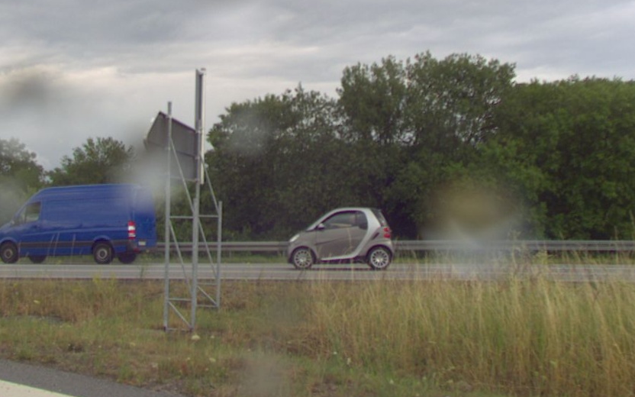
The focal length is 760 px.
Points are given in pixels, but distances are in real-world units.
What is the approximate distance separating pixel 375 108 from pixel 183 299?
27653 mm

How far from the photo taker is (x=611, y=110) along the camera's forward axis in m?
37.0

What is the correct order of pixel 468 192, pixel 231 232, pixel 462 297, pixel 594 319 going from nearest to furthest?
pixel 594 319 → pixel 462 297 → pixel 468 192 → pixel 231 232

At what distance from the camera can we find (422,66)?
39.9 metres

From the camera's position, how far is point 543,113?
38.8m

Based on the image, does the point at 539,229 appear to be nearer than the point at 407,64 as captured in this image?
Yes

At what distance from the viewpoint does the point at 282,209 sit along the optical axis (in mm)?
38039

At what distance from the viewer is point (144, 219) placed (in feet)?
79.0

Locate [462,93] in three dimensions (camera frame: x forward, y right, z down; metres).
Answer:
(38.20, 6.88, -4.96)

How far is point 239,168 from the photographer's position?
143 feet

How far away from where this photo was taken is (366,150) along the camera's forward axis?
38488mm

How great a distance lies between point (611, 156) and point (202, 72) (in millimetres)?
29009

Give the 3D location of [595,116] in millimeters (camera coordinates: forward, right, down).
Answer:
(37841, 12823, -3756)

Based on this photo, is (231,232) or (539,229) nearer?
(539,229)

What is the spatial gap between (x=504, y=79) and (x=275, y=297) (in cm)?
2925

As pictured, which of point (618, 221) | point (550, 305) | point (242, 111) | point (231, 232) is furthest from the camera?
point (242, 111)

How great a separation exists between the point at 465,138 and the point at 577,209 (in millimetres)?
5994

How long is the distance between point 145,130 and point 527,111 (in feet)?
108

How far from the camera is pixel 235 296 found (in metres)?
11.8

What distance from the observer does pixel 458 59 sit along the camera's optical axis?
40439 mm

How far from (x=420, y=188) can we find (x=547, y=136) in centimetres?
617

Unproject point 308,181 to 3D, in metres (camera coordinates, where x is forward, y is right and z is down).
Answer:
(37.23, -0.49, -0.83)

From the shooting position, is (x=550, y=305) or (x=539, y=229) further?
(x=539, y=229)
